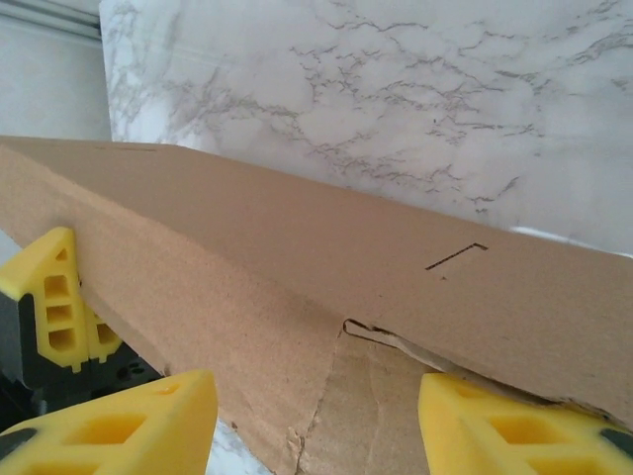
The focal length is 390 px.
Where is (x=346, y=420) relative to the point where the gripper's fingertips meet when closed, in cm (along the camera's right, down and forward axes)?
(0.7, 1.1, 0.8)

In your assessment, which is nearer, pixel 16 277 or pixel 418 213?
pixel 16 277

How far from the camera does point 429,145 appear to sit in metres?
0.247

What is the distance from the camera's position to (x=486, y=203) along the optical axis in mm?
228

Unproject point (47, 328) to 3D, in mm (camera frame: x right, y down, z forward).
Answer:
(-116, 38, 166)

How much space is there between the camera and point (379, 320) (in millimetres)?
94

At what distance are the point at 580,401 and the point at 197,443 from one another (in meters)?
0.075

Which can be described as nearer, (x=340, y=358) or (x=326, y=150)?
(x=340, y=358)

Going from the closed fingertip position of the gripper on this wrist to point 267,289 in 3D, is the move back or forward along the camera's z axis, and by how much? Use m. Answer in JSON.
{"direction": "forward", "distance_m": 0.017}

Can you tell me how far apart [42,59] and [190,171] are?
1.729ft

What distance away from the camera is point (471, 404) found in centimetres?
7.3

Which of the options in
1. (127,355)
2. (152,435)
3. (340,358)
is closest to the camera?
(152,435)

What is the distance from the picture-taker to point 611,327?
0.341ft

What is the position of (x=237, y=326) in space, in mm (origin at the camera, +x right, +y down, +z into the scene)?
(-24, 26, 119)

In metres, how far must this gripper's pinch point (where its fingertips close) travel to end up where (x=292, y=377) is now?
0.018

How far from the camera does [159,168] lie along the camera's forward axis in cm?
23.9

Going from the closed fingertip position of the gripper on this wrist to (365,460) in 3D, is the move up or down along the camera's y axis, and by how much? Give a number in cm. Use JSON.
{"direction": "down", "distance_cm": 2.1}

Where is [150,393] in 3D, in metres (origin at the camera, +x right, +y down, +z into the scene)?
(-0.033, 0.031, 0.077)

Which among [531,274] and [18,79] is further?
[18,79]

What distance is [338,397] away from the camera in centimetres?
10.1

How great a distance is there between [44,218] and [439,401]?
208mm

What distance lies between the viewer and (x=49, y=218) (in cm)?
19.3

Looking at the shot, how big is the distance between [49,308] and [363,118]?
0.723 feet

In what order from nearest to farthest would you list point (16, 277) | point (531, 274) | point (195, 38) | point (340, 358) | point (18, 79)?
point (340, 358)
point (531, 274)
point (16, 277)
point (195, 38)
point (18, 79)

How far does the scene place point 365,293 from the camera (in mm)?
108

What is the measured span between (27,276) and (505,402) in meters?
0.183

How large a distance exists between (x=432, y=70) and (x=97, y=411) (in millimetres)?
246
